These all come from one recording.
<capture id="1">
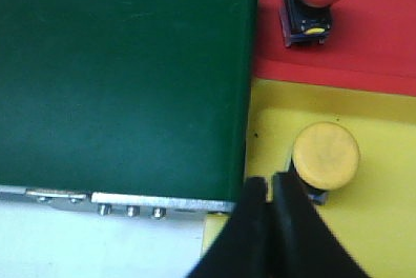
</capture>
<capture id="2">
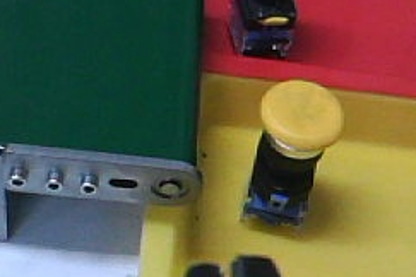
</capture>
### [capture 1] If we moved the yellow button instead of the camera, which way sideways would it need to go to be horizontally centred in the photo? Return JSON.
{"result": "left"}

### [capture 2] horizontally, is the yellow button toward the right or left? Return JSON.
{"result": "right"}

